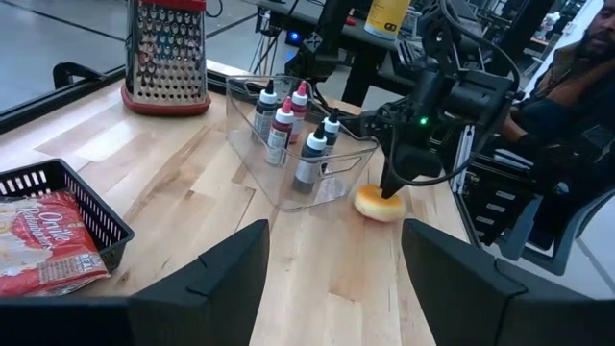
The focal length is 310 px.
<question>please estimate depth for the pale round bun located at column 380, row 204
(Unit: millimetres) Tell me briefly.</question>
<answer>The pale round bun located at column 380, row 204 is at a depth of 489 mm.</answer>
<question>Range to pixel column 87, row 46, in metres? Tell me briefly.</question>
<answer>The z-distance from the camera to pixel column 87, row 46 is 2.680 m.</answer>
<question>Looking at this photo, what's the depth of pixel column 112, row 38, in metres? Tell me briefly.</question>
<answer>From the lens, pixel column 112, row 38 is about 2.947 m away.</answer>
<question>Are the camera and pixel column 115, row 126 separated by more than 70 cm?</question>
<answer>no</answer>
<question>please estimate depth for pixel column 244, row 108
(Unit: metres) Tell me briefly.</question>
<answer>Along the camera's viewing axis, pixel column 244, row 108 is 0.589 m out.</answer>
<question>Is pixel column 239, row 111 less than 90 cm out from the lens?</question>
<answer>yes</answer>
